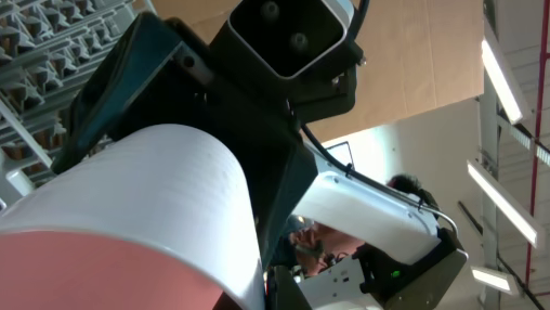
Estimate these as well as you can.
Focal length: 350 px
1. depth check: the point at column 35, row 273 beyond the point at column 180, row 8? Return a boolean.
false
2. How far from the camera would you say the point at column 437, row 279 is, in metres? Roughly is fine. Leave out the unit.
0.37
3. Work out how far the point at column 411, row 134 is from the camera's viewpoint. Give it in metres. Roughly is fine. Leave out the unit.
3.61
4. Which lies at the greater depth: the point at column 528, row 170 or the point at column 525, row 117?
point at column 528, row 170
